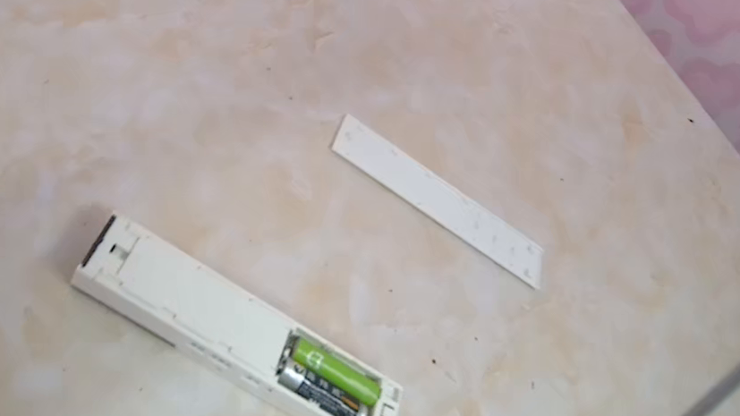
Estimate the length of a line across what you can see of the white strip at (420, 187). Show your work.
Physical size ≈ 15.0 cm
Edge pixels: (339, 130), (540, 270)
Size in the image = √((540 − 339)² + (270 − 130)²) = 245 px
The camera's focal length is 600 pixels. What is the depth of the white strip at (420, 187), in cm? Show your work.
Distance = focal length × physical size / size in the image = 600 × 15.0 / 245 = 36.7 cm
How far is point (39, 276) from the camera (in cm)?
25.5
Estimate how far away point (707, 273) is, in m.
0.446
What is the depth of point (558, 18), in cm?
53.6
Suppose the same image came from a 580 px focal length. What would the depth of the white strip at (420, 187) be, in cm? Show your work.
Distance = focal length × physical size / size in the image = 580 × 15.0 / 245 = 35.5 cm
